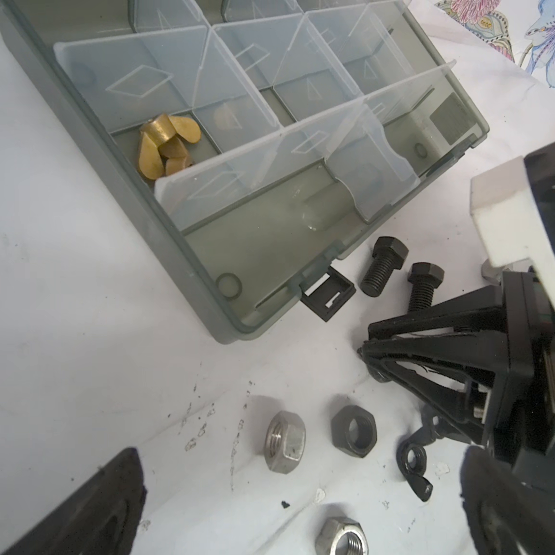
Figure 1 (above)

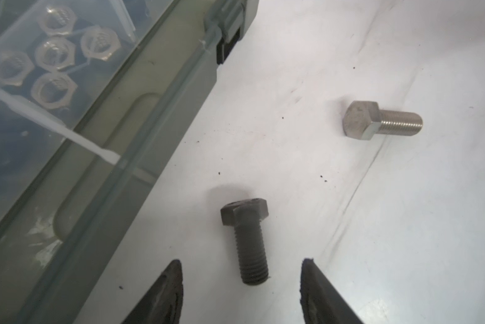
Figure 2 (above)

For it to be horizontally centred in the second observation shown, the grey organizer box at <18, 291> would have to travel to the right.
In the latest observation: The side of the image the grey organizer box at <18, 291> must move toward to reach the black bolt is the right.
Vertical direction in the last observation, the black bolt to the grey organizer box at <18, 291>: down.
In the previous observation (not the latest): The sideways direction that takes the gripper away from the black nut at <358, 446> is left.
